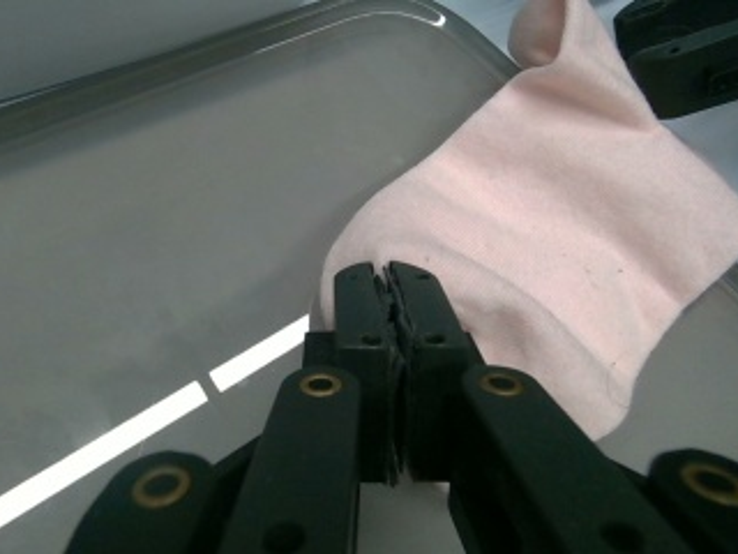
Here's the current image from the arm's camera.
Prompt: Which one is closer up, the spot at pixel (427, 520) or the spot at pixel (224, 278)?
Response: spot at pixel (427, 520)

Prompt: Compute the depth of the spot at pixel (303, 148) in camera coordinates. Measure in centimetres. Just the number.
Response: 15.0

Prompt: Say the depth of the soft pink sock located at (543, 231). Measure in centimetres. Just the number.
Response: 13.3

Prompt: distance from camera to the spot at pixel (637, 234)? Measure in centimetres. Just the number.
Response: 13.6

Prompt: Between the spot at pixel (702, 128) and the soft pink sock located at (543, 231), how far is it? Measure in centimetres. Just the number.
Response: 11.1

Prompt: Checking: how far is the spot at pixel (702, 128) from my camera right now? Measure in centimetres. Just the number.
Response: 19.6

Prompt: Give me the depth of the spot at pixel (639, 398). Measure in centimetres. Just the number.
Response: 13.4

